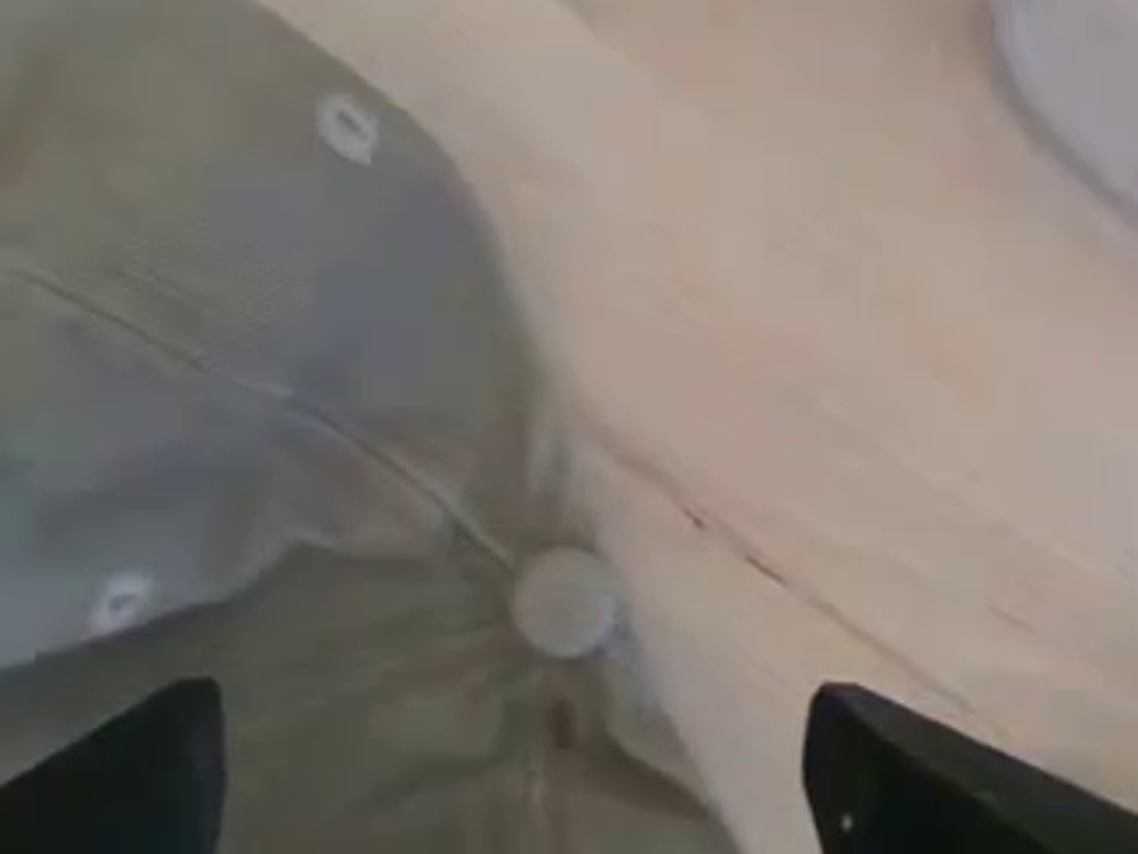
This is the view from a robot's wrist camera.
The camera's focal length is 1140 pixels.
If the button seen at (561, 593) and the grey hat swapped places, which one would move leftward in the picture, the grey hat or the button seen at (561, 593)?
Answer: The button
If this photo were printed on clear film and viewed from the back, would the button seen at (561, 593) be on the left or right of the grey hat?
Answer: Left
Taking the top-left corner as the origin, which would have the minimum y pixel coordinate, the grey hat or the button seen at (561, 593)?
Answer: The grey hat
